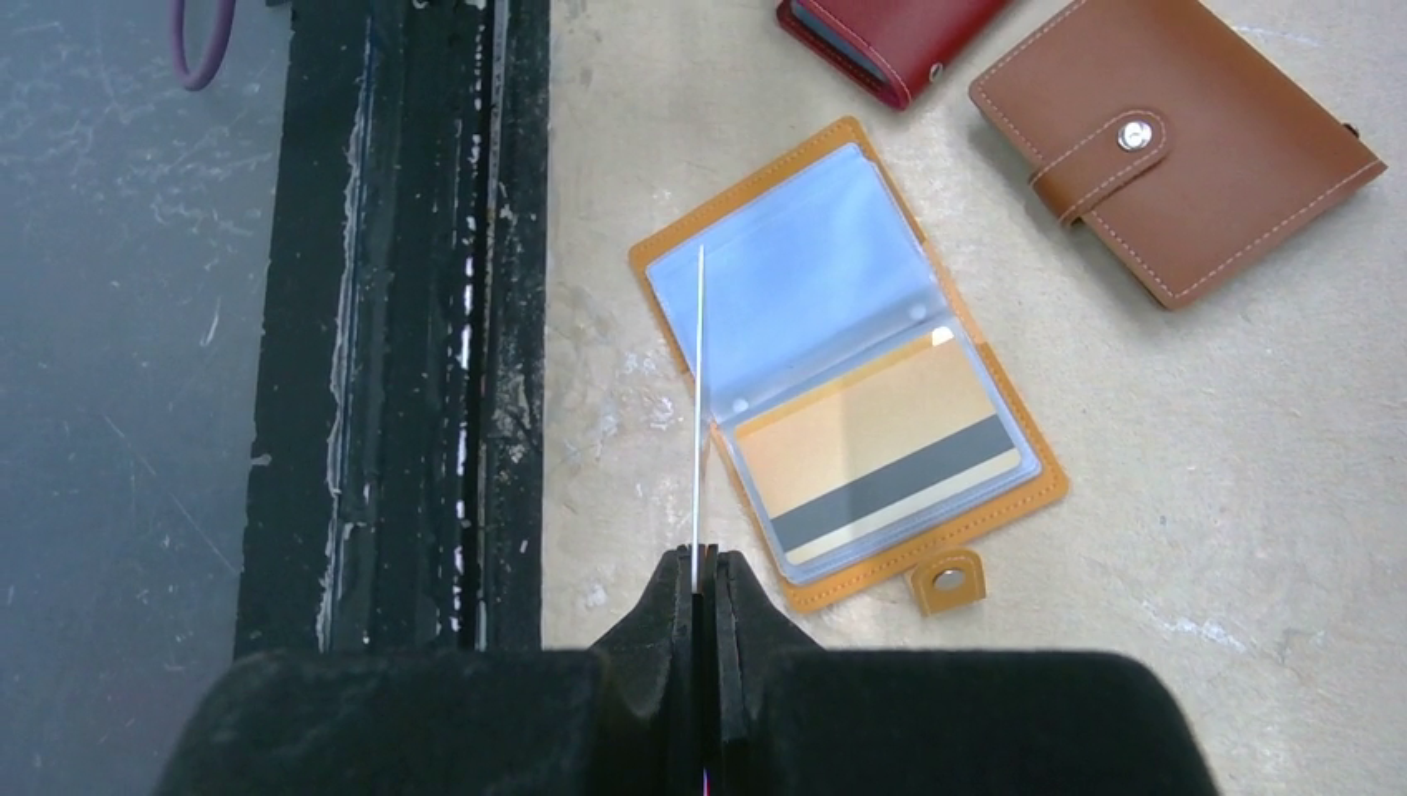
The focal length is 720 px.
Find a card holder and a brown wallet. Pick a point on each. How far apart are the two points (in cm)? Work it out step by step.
Card holder: at (886, 455), depth: about 24.9 cm
Brown wallet: at (1185, 150), depth: about 22.6 cm
Difference in the image plane: about 13.3 cm
Depth difference = 24.9 - 22.6 = 2.3 cm
Total distance = sqrt(difference in the image plane^2 + depth difference^2) = sqrt(13.3^2 + 2.3^2) = 13.5 cm
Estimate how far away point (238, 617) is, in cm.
31.8
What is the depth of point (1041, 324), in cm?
25.1
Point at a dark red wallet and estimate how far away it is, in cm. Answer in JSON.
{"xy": [886, 40], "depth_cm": 26.0}
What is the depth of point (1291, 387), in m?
0.227
